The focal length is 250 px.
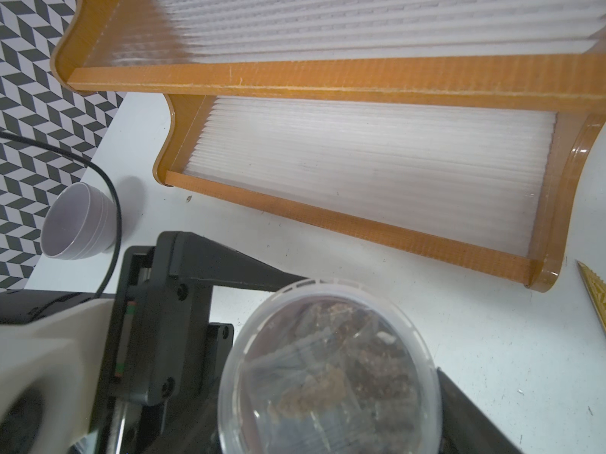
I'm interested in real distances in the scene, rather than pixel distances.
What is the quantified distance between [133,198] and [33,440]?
1.451ft

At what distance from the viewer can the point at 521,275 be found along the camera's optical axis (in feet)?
0.663

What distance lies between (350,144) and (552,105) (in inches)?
8.74

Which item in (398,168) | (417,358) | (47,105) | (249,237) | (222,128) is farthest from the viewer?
(47,105)

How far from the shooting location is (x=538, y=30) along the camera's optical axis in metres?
0.117

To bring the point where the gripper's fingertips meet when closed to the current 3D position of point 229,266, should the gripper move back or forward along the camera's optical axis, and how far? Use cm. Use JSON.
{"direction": "forward", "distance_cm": 2.8}

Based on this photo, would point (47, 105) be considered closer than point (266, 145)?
No

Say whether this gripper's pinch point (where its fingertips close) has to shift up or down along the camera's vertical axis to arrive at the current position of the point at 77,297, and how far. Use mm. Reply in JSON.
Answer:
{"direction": "up", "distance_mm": 22}

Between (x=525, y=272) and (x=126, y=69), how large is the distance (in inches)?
14.91

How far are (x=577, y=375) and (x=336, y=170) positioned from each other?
272 mm

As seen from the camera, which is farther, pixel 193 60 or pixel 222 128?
pixel 222 128

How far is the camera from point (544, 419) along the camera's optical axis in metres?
0.185

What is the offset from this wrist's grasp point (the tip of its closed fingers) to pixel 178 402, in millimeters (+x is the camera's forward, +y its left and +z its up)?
(20, 63, -20)

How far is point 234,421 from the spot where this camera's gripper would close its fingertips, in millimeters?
33

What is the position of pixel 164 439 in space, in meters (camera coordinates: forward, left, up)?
(0.063, 0.035, -0.050)

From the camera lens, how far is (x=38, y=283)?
49.4 centimetres

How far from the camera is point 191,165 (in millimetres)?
407

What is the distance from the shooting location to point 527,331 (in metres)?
0.205

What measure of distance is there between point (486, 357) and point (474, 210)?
4.94 inches

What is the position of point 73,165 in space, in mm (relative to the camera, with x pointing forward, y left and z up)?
(571, 500, 124)

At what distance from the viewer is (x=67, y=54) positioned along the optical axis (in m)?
0.267

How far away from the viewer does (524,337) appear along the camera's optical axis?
205mm

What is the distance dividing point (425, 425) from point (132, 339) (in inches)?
4.49

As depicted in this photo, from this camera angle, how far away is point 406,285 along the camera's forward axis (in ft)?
0.814

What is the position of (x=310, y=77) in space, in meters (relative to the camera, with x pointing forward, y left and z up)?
(0.148, -0.005, 0.080)

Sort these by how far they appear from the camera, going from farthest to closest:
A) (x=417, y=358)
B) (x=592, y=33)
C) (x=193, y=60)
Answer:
1. (x=193, y=60)
2. (x=592, y=33)
3. (x=417, y=358)

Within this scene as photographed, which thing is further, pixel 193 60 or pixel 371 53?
pixel 193 60
